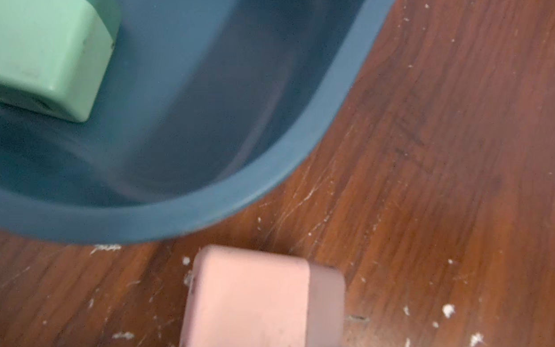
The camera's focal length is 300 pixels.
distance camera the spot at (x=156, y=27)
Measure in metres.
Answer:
About 0.122 metres from the camera.
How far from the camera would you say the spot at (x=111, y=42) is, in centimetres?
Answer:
I'd say 10.9 centimetres.
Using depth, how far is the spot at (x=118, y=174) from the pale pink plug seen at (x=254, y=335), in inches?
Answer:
approx 2.8 inches
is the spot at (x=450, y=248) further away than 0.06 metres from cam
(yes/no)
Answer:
Yes
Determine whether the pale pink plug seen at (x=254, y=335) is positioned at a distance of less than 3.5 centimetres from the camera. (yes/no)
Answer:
No
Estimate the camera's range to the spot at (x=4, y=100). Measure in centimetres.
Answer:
It's roughly 9.8 centimetres from the lens.
